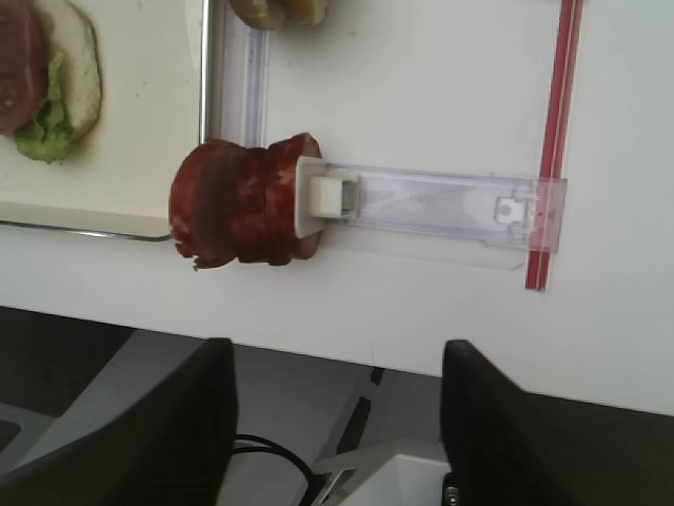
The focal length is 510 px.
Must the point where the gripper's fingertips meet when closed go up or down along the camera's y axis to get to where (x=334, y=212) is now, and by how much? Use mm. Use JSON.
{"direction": "up", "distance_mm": 45}

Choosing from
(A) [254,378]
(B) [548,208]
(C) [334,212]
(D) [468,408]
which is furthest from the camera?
(A) [254,378]

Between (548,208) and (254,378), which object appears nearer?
(548,208)

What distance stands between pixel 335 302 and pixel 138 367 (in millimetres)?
445

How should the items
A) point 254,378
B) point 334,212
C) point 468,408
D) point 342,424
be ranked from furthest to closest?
point 254,378, point 342,424, point 334,212, point 468,408

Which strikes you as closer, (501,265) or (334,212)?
(334,212)

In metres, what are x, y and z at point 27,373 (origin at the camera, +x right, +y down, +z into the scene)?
(-0.759, 0.332, 1.262)

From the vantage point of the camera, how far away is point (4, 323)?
1256 mm

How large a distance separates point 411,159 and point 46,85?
0.684 ft

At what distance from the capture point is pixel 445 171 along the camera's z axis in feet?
0.91

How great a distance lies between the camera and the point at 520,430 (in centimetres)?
7.9

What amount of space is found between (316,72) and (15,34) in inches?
6.41

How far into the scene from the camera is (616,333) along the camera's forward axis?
271 millimetres

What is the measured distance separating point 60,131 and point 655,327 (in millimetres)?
341

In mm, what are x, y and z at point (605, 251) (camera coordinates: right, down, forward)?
(137, 7, 268)

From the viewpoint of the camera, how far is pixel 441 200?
28.1cm

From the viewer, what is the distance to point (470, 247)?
0.922 ft

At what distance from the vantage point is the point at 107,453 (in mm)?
73

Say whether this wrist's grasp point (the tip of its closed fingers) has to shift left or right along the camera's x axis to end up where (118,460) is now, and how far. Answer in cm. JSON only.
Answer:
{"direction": "left", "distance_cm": 3.0}

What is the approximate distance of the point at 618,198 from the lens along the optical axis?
0.865 ft

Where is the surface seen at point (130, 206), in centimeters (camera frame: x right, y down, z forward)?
(-12.9, -1.9, 31.7)

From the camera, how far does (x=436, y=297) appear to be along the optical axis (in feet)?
0.94

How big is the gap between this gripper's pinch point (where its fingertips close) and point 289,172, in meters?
0.13

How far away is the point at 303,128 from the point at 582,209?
15.5cm

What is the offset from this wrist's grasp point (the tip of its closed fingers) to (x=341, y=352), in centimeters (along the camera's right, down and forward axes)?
(0.1, 3.5, 18.4)

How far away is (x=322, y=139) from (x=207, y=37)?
0.08 metres

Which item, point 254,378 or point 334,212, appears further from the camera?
point 254,378
